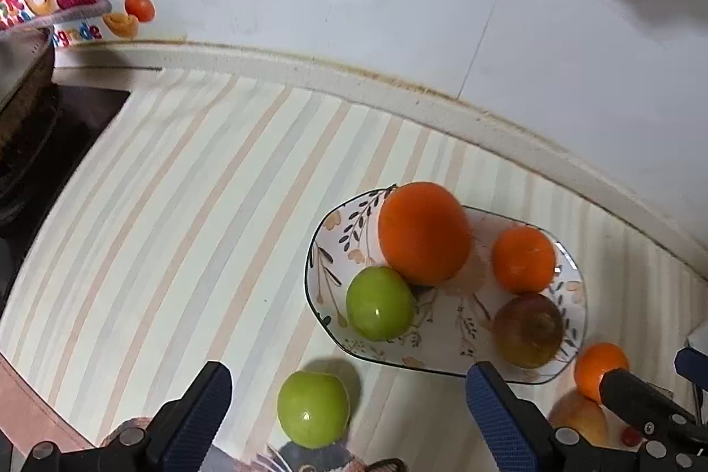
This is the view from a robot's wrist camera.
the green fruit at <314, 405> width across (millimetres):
54
